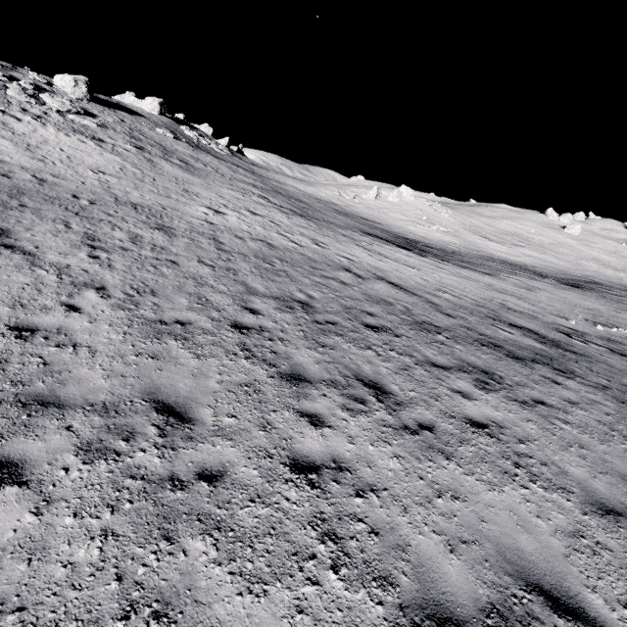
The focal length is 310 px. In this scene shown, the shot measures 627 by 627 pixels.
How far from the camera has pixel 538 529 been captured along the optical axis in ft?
15.4

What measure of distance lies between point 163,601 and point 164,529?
0.67m

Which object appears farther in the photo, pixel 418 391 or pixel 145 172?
pixel 145 172

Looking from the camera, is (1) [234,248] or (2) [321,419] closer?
(2) [321,419]

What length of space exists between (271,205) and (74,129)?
16.7m

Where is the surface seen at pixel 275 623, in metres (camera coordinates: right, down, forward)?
(-0.36, 3.00, 3.03)

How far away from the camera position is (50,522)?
10.9 feet

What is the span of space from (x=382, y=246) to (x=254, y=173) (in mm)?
29418

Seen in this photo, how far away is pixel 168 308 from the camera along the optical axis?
25.8 feet

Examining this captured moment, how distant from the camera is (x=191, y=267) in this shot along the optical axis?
10.5 meters

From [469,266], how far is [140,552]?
99.1ft

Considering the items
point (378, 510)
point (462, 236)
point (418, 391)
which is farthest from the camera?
point (462, 236)

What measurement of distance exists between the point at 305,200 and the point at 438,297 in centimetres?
2826

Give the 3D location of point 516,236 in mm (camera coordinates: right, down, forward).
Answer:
(39352, -14887, 60688)

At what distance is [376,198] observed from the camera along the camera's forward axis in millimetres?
57812

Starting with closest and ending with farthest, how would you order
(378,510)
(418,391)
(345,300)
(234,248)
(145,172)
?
(378,510) → (418,391) → (345,300) → (234,248) → (145,172)

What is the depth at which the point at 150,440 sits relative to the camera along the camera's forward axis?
4484 mm

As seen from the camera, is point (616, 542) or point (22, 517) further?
point (616, 542)

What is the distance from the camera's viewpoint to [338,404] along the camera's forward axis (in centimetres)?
617

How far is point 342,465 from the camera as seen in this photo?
488cm

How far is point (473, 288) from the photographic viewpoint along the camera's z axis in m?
19.0

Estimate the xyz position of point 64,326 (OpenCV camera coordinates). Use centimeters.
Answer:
(-498, 26, 627)

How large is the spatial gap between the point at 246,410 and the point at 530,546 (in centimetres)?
461
